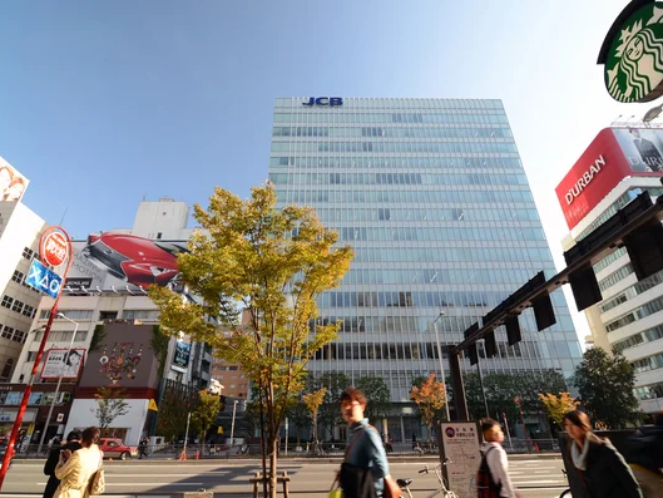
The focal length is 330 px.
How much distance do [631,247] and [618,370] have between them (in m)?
42.8

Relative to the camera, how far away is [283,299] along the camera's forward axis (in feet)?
33.4

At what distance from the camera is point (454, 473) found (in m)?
8.67

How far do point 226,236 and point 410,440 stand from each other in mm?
44734

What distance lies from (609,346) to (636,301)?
35.8ft

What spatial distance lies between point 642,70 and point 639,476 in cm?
587

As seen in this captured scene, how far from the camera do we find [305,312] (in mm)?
10601

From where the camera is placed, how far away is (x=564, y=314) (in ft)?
163

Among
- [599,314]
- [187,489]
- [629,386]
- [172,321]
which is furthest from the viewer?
[599,314]

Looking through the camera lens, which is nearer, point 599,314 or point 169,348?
point 169,348

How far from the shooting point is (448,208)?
2291 inches

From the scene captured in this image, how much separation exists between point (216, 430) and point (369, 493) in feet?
193

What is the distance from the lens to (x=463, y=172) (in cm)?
6169

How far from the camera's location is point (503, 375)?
41.4 m

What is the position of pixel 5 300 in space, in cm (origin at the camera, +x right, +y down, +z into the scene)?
(-4928, 773, 4999)

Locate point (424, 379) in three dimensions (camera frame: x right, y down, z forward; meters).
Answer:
(11.79, 16.53, 41.70)

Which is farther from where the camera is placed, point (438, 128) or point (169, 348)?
point (438, 128)

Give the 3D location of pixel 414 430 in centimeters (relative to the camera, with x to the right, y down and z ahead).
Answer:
(1127, 2470, 4467)

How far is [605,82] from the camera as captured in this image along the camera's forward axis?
5.07m

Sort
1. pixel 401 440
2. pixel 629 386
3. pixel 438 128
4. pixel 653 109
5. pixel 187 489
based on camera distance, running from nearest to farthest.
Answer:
pixel 653 109 < pixel 187 489 < pixel 629 386 < pixel 401 440 < pixel 438 128

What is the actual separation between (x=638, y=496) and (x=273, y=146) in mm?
67066

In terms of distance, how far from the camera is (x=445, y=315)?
163 ft

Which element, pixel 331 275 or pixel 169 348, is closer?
pixel 331 275
